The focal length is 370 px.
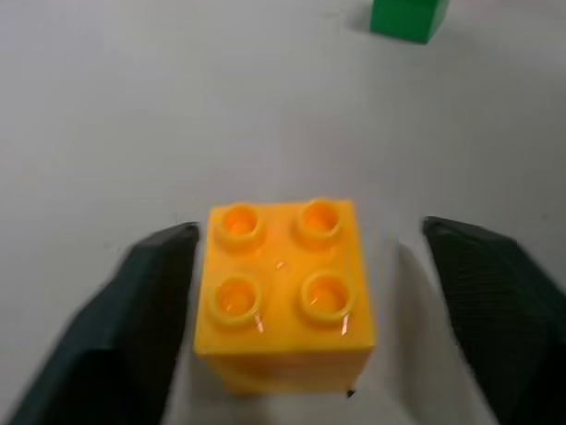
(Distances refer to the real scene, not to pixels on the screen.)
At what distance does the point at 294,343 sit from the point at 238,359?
0.012 metres

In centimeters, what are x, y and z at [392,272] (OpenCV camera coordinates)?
(3.1, 1.7, 10.3)

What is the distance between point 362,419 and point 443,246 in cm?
4.5

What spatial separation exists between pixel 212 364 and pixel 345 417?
3.5 cm

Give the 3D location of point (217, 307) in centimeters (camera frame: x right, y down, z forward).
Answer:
(-1.3, 1.8, 7.0)

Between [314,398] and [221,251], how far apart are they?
4.2 centimetres

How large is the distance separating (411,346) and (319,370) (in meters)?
0.027

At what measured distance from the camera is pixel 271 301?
7.3 cm

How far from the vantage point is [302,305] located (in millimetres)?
70

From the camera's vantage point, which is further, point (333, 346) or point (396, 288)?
point (396, 288)

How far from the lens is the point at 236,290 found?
2.89 inches

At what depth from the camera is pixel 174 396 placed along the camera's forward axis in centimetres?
8.5

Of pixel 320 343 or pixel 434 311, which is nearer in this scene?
pixel 320 343

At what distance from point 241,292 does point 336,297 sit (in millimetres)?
19

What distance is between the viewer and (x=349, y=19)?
0.196 meters

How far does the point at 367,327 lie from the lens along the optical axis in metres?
0.069

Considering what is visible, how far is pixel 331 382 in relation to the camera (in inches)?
3.20

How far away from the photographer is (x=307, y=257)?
7.8cm

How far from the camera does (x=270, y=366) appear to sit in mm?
74

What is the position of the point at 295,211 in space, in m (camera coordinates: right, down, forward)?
(0.003, 0.000, 0.084)
